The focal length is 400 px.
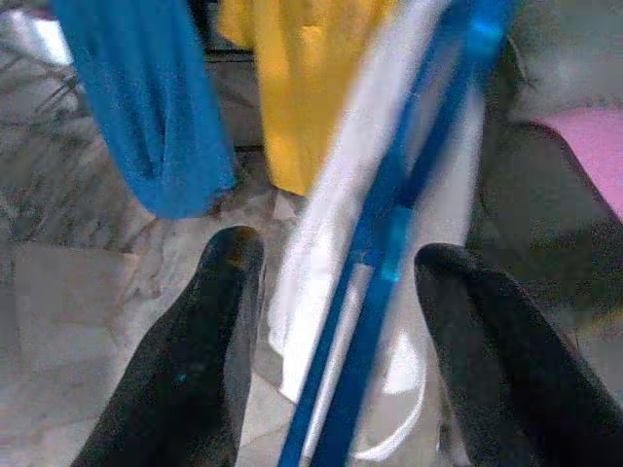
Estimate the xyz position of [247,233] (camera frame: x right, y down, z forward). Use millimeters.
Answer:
(-17, 0, 97)

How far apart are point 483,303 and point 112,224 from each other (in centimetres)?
114.0

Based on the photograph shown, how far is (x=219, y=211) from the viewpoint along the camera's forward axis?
112.2 centimetres

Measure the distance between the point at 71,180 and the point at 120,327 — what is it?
1.831 feet

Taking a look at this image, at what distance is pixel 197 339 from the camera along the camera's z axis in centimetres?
6.1

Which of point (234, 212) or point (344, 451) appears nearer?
point (344, 451)

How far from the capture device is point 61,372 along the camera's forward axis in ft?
2.646

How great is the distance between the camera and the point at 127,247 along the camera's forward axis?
3.298 feet

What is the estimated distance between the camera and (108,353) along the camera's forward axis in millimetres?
832

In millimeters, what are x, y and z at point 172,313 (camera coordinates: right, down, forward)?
(-24, 14, 66)

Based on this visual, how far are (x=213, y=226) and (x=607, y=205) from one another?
0.868 meters

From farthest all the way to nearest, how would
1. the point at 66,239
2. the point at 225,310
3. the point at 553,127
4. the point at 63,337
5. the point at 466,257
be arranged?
the point at 66,239
the point at 63,337
the point at 553,127
the point at 466,257
the point at 225,310

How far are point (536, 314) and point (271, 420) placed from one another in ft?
2.592

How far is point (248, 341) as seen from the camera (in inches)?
3.01

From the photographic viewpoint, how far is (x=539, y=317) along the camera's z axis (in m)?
0.066

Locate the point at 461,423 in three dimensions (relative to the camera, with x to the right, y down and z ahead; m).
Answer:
(0.028, 0.037, 0.076)

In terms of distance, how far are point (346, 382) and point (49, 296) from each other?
1022mm

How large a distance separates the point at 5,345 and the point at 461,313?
3.424 ft

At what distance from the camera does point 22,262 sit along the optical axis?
3.130 ft

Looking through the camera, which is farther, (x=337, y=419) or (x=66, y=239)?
(x=66, y=239)

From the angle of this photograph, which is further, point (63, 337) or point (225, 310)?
point (63, 337)

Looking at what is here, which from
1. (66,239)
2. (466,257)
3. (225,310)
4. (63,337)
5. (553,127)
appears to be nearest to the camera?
(225,310)

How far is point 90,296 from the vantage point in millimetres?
906
